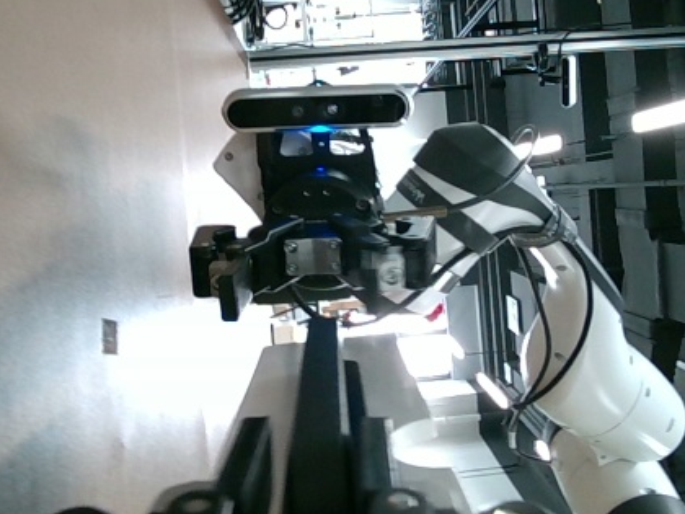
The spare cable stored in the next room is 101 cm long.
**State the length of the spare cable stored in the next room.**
The spare cable is 101 cm long.

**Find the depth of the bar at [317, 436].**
14.3 cm

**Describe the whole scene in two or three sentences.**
A white and grey robot arm with black cables reaches in from the right, holding a black gripper with a silver camera-like bar mounted on it. A pale, shiny surface with a bright glare fills the left side, and dark parts of another gripper show at the bottom. Behind them is an indoor space with metal rails and bright ceiling lights.

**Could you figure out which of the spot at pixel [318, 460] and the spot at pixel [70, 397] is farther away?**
The spot at pixel [70, 397]

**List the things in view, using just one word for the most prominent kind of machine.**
Robot

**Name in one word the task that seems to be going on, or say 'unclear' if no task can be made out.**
Unclear

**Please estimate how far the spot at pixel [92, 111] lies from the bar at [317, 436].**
36.4 cm

